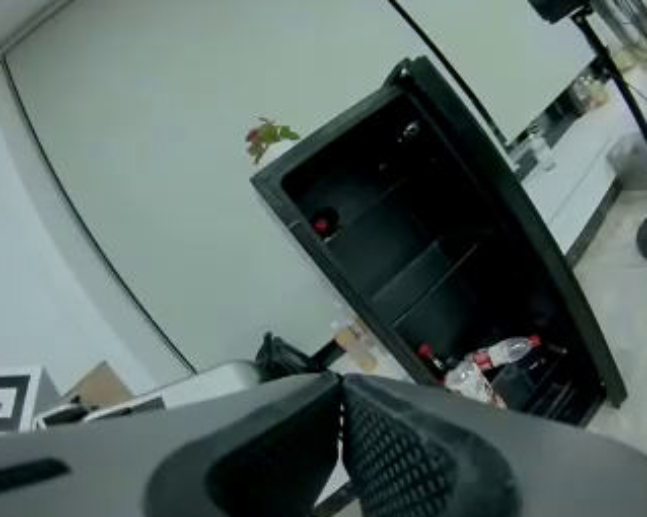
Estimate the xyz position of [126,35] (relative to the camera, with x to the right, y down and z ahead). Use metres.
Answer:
(-0.914, -0.981, 1.054)

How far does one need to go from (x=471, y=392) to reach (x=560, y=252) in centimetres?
37.3

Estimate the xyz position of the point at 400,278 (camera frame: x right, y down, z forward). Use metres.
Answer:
(0.228, 0.062, 0.888)

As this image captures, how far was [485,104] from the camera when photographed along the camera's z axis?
1.307 meters

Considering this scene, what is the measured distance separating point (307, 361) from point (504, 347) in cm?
67.3

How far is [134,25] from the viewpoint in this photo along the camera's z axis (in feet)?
3.463

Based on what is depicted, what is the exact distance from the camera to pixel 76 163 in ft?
3.498

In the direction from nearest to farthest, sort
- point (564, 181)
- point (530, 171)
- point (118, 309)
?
point (118, 309) < point (564, 181) < point (530, 171)

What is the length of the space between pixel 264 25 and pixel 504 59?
128.4 cm

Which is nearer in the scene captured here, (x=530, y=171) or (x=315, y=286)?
(x=315, y=286)

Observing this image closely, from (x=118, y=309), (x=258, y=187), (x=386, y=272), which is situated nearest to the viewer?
(x=258, y=187)

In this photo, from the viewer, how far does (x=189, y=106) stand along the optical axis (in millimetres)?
1116

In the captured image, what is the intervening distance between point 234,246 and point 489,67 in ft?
5.129

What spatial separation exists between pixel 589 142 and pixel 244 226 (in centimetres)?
188.4

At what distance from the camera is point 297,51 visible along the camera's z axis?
46.06 inches

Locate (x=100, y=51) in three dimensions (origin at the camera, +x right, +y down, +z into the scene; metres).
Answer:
(-1.030, -0.902, 1.041)

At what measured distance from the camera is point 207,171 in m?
1.141

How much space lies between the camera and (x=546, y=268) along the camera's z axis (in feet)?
1.853

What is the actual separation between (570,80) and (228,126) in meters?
2.063

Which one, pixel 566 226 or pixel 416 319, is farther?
pixel 566 226

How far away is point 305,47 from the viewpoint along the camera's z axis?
3.853 feet

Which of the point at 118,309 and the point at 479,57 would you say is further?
the point at 479,57

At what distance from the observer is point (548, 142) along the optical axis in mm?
1566
